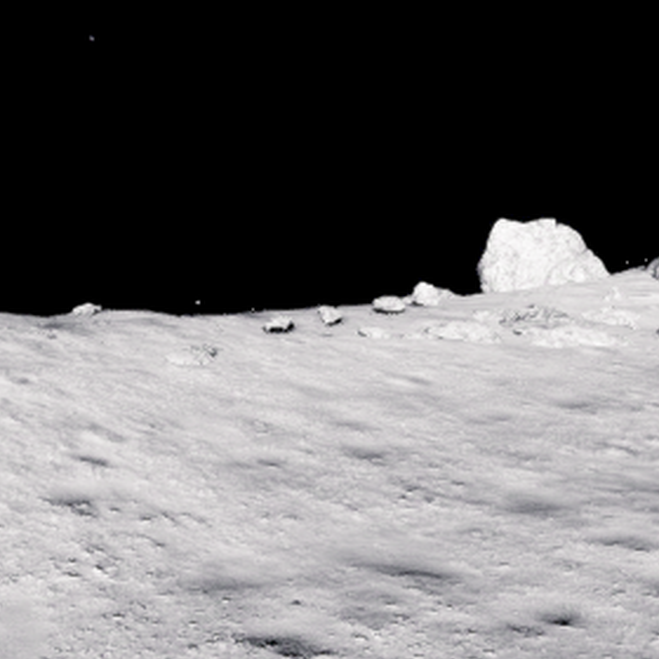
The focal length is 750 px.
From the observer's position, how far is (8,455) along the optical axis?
27.9ft

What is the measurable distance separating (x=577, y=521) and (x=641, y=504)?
0.99 metres

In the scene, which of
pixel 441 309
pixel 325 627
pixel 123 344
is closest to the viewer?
pixel 325 627

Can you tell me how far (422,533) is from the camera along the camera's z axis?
8187mm

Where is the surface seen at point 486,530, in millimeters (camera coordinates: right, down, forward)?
(1620, 2205, 8325)

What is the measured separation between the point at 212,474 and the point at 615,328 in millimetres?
11300

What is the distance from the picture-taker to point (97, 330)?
1554 cm

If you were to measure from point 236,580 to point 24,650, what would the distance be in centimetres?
214

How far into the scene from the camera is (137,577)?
6.47 m

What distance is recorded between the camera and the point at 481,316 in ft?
59.6

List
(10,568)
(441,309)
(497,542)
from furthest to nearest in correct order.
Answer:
(441,309), (497,542), (10,568)

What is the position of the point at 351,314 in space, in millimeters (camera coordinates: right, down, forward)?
(389, -204, 18726)

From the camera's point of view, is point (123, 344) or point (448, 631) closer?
point (448, 631)

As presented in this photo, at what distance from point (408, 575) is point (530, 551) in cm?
145

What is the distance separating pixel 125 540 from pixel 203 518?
0.98 meters

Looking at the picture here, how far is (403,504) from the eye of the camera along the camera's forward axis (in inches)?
352

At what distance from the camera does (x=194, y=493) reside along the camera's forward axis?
27.3ft

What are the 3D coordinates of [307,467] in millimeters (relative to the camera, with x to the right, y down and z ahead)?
(-306, 1796, 9631)

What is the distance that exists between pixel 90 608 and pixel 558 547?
4723mm

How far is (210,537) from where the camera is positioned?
741 centimetres

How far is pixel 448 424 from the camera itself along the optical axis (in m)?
11.7

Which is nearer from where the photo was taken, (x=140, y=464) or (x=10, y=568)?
(x=10, y=568)

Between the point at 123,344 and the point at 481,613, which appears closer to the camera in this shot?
the point at 481,613
